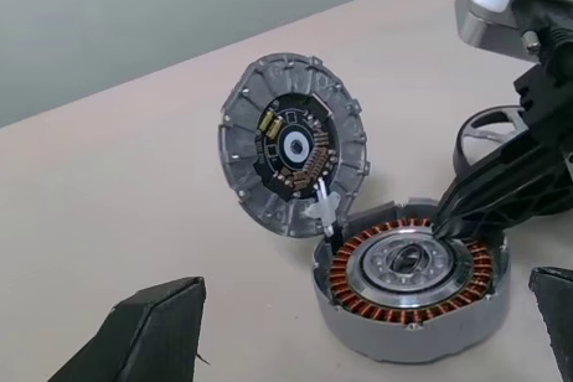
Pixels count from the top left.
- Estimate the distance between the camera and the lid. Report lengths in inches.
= 8.5
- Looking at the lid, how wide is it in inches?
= 2.7
